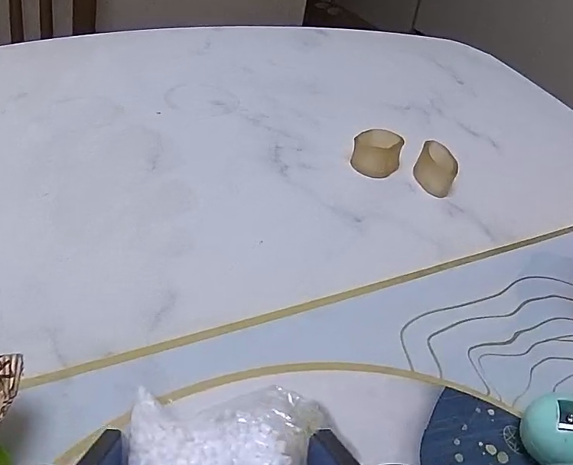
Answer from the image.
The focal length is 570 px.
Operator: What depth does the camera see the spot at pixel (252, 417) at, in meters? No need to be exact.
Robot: Somewhere near 0.15 m.
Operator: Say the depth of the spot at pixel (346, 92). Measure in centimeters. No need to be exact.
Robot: Approximately 39 cm.
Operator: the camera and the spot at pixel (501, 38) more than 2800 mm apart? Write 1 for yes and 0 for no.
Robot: 0
